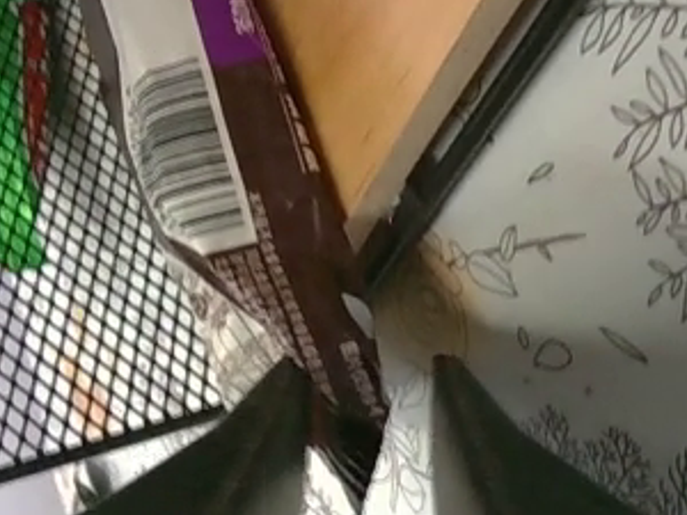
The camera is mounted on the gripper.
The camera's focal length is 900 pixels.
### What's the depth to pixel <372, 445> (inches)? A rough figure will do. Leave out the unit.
6

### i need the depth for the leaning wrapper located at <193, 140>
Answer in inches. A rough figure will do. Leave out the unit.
6

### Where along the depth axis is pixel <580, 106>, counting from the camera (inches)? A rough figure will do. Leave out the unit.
5

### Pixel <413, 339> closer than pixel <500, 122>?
No.

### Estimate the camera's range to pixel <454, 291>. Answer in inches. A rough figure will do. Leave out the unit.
6

